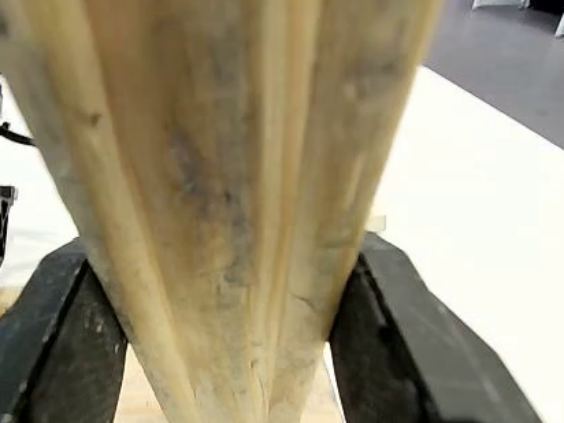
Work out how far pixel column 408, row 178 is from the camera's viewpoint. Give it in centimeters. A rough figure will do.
40 centimeters
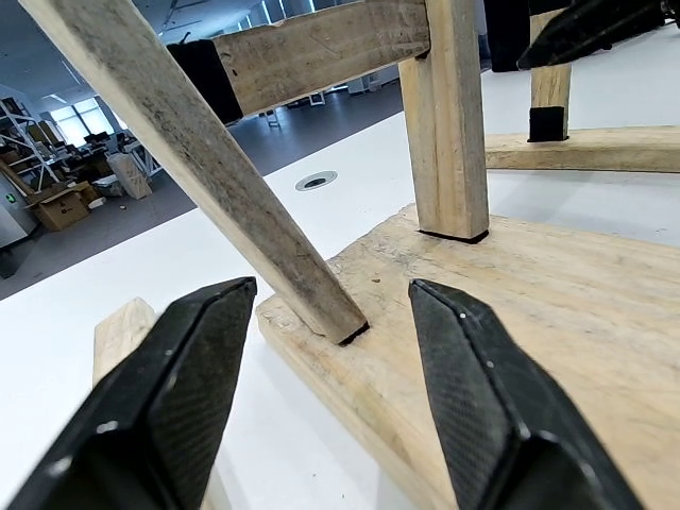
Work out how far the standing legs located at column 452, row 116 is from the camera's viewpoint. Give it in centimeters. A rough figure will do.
16 centimeters
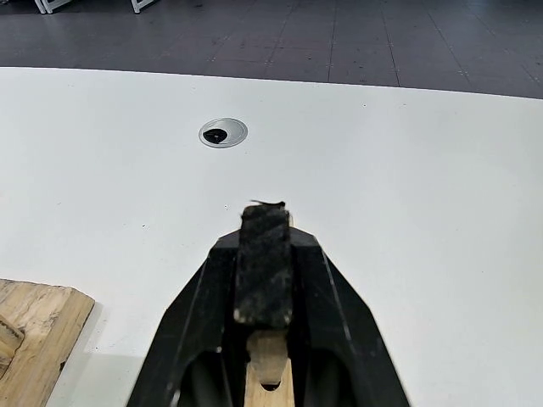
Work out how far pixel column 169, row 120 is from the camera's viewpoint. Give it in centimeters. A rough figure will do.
29 centimeters
